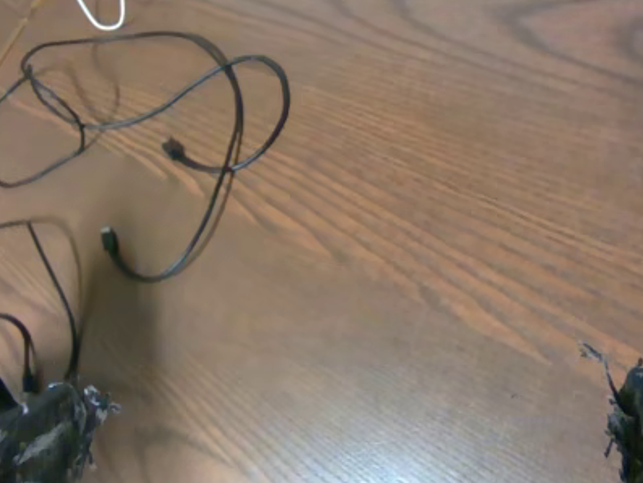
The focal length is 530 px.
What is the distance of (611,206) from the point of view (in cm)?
34.9

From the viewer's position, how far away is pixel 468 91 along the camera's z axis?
425mm

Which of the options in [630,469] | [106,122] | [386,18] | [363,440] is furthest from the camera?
[106,122]

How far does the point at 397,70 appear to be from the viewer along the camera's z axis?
46.4 centimetres

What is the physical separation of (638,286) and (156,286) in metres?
0.406

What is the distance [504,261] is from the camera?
1.212 ft

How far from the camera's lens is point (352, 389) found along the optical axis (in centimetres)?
39.1

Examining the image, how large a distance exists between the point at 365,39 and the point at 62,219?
1.296 feet

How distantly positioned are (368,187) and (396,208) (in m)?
0.033

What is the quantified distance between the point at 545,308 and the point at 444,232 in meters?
0.091

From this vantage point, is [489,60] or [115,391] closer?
[489,60]

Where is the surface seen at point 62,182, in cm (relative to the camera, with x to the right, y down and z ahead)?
(-30.9, -7.1, 63.3)

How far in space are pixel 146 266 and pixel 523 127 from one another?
370 mm

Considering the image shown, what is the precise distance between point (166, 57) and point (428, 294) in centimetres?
43.3

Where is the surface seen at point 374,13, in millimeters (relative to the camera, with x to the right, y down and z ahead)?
(51, -216, 496)

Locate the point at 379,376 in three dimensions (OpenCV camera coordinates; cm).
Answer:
(4.3, 9.9, 38.5)

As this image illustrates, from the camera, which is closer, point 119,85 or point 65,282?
point 65,282

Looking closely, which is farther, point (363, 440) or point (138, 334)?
point (138, 334)

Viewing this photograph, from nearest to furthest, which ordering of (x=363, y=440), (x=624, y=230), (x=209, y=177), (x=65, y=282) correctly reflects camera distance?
(x=624, y=230) < (x=363, y=440) < (x=209, y=177) < (x=65, y=282)

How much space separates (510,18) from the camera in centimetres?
42.9

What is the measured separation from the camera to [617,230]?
0.342m

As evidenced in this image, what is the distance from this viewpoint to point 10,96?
753 millimetres

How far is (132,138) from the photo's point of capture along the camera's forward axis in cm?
60.1
